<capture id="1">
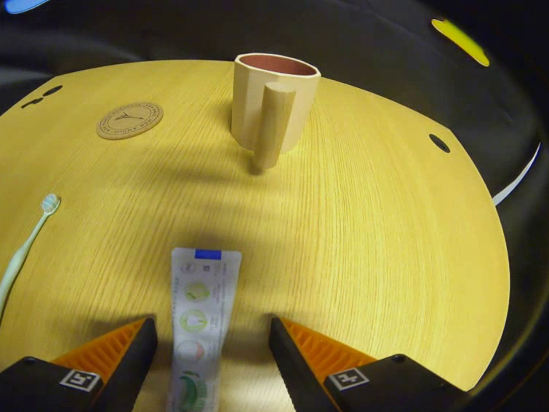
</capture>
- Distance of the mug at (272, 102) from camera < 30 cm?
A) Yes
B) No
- A
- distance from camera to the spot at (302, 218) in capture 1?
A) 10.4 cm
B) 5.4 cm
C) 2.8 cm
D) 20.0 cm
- D
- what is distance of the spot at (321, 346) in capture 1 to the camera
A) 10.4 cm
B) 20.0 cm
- A
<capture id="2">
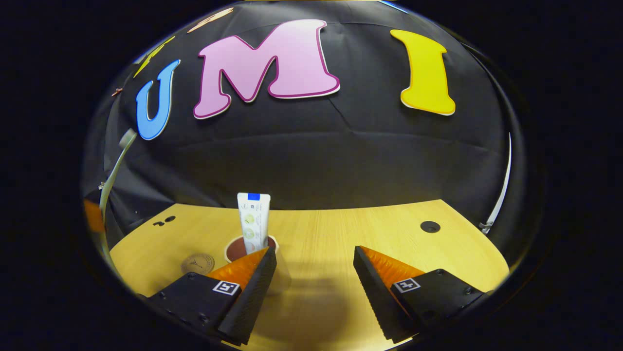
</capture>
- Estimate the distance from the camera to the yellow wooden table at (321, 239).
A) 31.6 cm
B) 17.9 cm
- A
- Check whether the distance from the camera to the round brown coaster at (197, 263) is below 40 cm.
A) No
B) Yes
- B
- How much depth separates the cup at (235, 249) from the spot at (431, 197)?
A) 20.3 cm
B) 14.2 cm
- A
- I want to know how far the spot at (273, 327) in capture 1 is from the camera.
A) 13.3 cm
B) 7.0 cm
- A
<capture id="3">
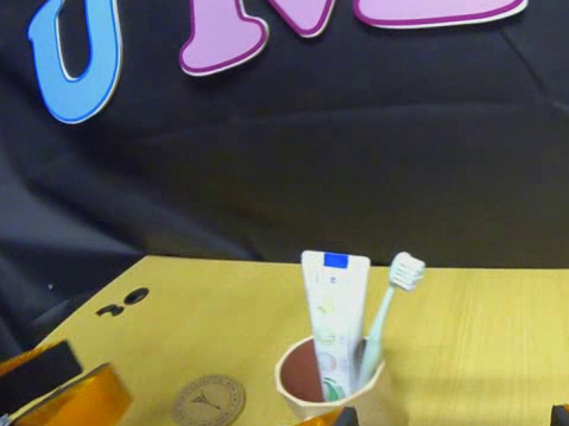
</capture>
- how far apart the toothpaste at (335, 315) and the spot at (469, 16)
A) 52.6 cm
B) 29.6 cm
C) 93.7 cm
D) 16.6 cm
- B
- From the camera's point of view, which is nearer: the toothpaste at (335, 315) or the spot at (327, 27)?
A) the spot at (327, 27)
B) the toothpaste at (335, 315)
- B
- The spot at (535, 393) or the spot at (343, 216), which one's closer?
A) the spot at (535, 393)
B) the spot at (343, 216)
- A
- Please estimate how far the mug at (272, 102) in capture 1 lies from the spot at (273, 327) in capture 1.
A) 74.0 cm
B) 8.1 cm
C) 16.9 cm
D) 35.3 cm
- C
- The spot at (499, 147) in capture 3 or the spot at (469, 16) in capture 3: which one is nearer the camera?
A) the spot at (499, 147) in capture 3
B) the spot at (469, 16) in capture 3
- B
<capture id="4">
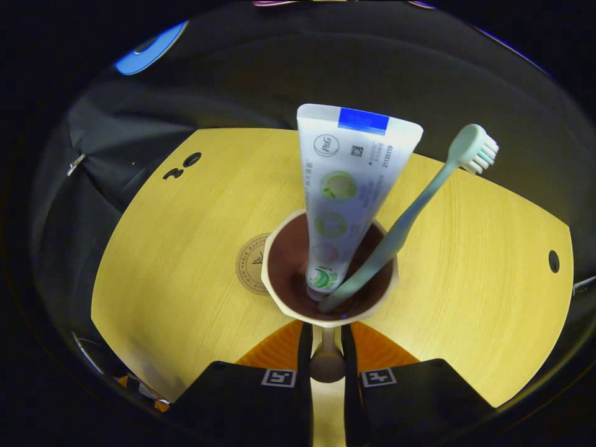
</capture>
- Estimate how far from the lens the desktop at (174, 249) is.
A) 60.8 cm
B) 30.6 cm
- B
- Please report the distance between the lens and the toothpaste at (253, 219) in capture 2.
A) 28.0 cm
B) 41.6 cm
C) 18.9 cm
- C
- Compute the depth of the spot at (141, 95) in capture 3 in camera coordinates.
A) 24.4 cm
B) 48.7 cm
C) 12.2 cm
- B
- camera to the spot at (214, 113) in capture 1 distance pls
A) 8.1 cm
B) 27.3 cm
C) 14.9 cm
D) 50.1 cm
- B
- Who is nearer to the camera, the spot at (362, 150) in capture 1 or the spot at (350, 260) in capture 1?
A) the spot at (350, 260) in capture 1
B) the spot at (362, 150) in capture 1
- A
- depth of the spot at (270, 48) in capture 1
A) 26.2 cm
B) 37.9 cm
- B
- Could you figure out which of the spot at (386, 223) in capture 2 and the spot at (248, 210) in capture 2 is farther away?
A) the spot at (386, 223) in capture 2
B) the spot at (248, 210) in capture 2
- A
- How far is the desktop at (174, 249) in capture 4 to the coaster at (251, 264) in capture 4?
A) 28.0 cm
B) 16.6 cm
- B
